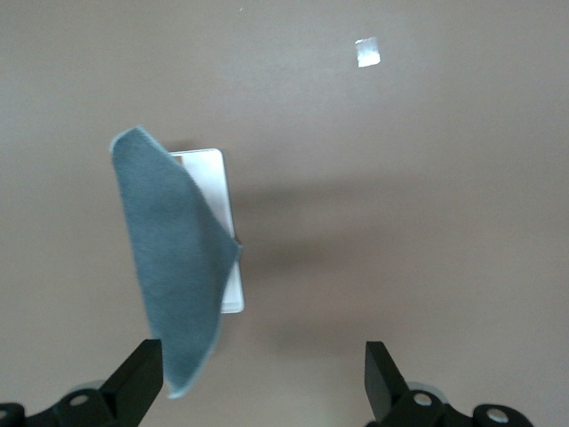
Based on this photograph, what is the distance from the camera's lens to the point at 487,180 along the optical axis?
0.461m

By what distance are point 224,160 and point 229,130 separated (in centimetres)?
4.0

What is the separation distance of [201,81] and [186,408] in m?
0.507

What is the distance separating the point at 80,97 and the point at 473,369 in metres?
0.692

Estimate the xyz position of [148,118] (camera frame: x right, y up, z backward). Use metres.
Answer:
(-0.180, 0.128, -0.446)

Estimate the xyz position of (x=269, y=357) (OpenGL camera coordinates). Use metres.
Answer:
(-0.027, -0.218, -0.536)

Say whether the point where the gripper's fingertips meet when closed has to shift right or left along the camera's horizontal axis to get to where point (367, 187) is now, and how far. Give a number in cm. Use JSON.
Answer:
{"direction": "right", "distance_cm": 11.9}

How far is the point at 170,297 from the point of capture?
36.6 cm

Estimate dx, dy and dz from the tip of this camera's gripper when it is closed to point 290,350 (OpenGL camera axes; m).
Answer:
(0.015, -0.143, -0.368)

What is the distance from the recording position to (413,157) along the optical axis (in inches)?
17.89

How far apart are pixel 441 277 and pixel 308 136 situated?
0.917ft

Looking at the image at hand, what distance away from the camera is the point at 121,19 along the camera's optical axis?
41.6 cm

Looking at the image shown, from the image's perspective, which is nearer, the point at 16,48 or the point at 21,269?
the point at 16,48

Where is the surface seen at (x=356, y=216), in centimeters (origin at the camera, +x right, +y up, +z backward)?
(9.5, 0.1, -47.6)

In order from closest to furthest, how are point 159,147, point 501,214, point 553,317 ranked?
point 159,147 → point 501,214 → point 553,317

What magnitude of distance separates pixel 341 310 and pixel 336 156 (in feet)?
0.750

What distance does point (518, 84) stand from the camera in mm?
430

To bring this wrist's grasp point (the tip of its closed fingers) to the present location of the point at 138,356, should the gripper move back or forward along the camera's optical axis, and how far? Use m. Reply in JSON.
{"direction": "back", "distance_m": 0.033}

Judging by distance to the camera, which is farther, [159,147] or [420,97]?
[420,97]

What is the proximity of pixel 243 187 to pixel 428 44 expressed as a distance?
0.962 ft

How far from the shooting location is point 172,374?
360 mm

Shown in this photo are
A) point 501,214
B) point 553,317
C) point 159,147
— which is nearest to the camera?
point 159,147

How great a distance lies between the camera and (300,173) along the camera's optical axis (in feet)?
1.516

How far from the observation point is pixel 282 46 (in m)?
0.422

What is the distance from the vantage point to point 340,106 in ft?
1.441

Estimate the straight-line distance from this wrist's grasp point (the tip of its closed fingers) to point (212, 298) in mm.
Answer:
247

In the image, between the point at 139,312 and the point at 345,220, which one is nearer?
the point at 345,220
